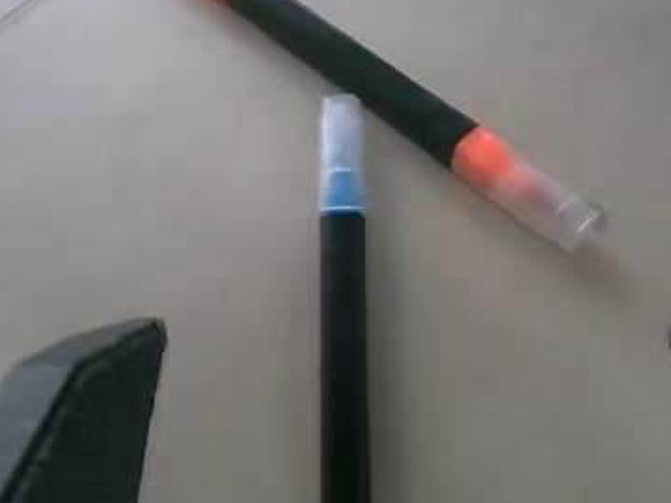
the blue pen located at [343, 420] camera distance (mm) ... 124
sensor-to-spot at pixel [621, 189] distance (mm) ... 148
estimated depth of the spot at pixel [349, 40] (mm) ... 169
